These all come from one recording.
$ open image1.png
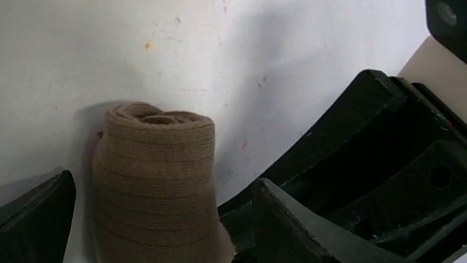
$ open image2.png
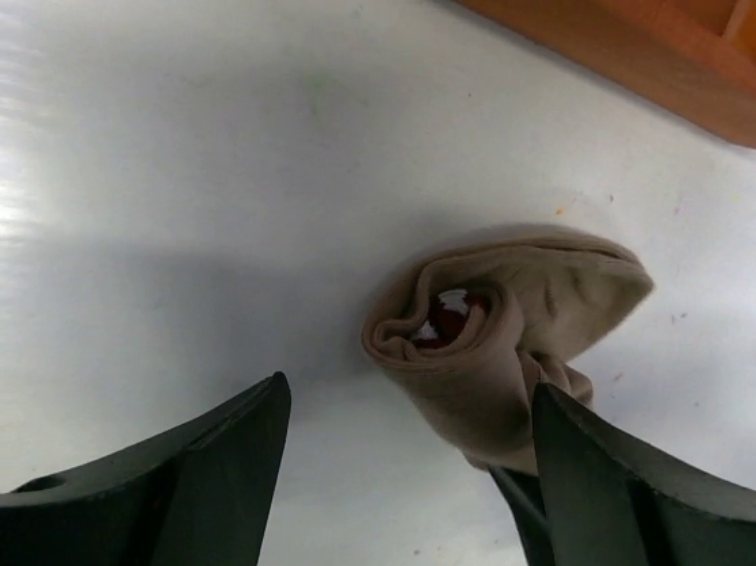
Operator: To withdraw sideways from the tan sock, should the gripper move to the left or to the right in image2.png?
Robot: Left.
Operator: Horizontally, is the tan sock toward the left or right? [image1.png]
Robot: Left.
